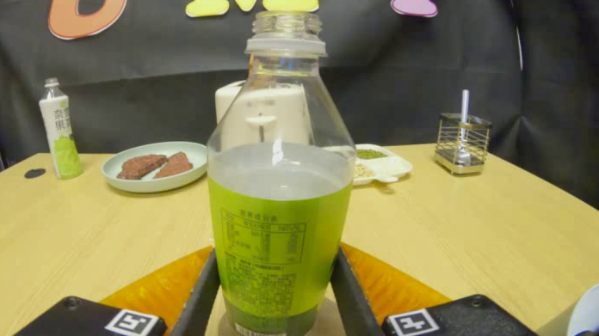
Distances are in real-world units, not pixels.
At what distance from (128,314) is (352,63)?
698 mm

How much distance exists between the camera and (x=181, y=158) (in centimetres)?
44.6

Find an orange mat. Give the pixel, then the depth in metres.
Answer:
[163,290], 0.092 metres

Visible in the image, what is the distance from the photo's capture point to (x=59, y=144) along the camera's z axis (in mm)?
340

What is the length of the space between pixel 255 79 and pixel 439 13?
0.824m

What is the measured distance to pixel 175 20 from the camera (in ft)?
1.711

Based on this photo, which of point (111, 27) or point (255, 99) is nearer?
point (255, 99)

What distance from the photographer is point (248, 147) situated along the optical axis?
0.290ft

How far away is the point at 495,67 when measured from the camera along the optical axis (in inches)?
27.06

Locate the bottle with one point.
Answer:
(280,204)

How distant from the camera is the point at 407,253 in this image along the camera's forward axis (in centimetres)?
23.1

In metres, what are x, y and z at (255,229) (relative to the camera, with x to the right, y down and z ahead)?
(-0.014, 0.023, 0.088)

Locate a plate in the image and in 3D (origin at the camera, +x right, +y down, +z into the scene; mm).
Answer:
(155,168), at (-239, 5, 419)

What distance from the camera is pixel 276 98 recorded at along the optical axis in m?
0.090

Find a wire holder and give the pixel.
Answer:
(462, 142)

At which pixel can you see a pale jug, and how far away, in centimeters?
(247, 113), 9.1 centimeters

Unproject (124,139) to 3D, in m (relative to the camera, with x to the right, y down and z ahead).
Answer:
(-0.436, -0.071, 0.590)

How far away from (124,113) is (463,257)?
0.723 metres

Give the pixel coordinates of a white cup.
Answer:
(596, 307)

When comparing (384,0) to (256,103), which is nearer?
(256,103)

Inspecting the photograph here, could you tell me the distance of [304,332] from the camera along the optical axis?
129 millimetres

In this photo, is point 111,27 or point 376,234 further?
point 111,27

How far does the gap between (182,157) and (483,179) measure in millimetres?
510
